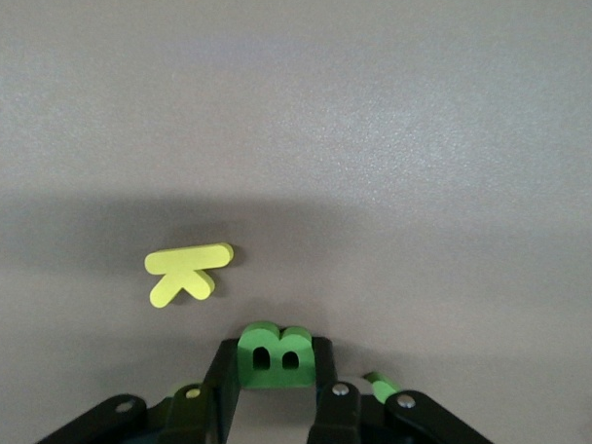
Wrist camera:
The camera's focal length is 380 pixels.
(1) Do you think the spot at [307, 418] or the spot at [224, 396] is closer to the camera?
Solution: spot at [224, 396]
(2) Has the spot at [365, 229] got more than 0.32 metres of space between it and the camera? True or false?
Solution: false
(3) How far is the spot at [162, 34] from me, looking through this camera, in m? Leave out the unit.
Solution: 0.145
(4) I want to know how far the spot at [19, 51] is from the camera. (in m) Leave out the unit.
Solution: 0.146
(5) what depth is the spot at [198, 353] at
(in m) Leave out the unit.
Solution: 0.157
(6) how far between the spot at [224, 396] and the spot at [198, 353]
(in m) Leave out the unit.
Solution: 0.035
